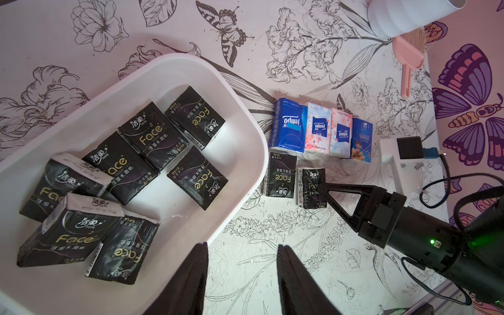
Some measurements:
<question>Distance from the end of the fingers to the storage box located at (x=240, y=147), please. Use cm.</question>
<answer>Close to 17.0 cm.</answer>
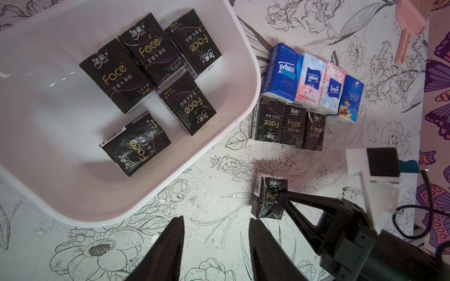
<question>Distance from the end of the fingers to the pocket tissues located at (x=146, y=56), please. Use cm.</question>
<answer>Close to 18.1 cm.</answer>
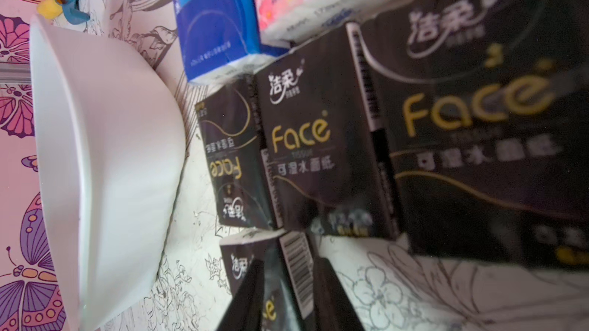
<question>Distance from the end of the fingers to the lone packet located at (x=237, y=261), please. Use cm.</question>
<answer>Close to 3.0 cm.</answer>
